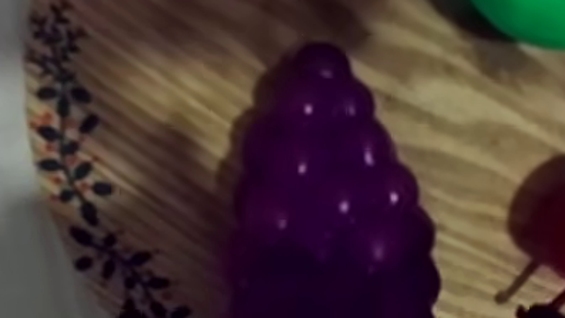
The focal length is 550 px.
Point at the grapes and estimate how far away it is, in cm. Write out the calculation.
Position in the image: (338, 245)
Endpoints: (230, 240), (431, 259)
Size in the image = sqrt((431 - 230)^2 + (259 - 240)^2) = 202 px
Physical size ≈ 6.1 cm
Distance from the camera = focal length * physical size / size in the image = 550 * 6.1 / 202 = 16.6 cm
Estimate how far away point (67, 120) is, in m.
0.179
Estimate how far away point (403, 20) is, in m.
0.189
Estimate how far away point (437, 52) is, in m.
0.192
